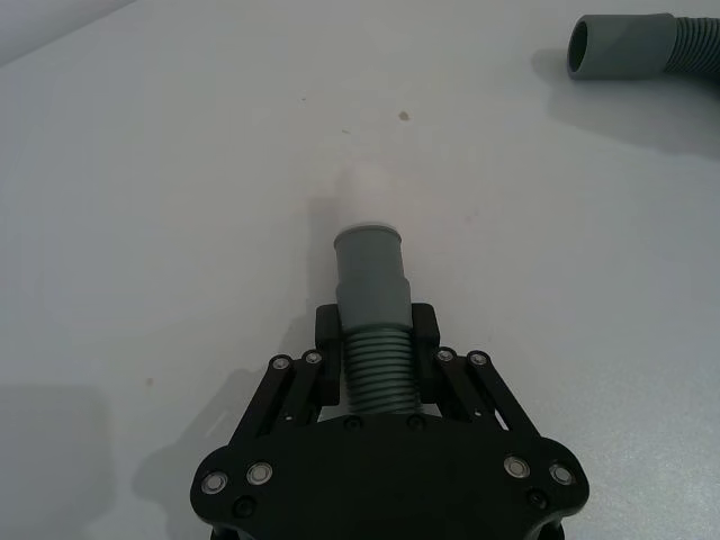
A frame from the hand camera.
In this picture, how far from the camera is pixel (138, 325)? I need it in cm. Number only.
17.8
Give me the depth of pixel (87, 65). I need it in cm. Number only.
24.9
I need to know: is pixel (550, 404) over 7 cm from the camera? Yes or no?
yes
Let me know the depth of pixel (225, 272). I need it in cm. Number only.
18.8
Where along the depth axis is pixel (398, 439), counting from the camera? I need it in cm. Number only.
10.6
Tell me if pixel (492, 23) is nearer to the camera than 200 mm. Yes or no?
no
